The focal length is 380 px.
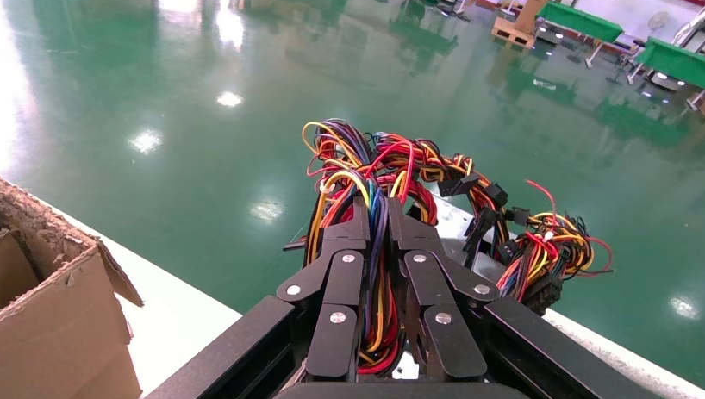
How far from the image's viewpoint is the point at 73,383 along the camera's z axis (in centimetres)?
32.6

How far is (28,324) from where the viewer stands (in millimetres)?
257

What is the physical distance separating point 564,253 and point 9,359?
39.6 cm

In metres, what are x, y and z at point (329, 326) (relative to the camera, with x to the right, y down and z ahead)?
(-0.005, 0.029, 0.086)

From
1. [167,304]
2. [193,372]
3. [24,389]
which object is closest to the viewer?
[193,372]

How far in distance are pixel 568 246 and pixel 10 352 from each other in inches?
15.72

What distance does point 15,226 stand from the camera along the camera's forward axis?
0.32m

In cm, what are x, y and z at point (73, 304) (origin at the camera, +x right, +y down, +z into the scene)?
(-21.9, 8.3, 29.1)

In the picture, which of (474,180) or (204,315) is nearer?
(474,180)

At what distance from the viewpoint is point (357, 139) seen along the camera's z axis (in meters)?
0.29

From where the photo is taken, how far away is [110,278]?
337mm

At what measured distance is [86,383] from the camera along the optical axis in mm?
346

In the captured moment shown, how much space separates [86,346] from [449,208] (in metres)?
0.34

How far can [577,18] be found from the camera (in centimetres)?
374.1

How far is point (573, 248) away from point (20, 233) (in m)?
0.46

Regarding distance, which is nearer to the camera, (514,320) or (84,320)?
(514,320)

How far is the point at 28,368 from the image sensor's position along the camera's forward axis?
270 mm
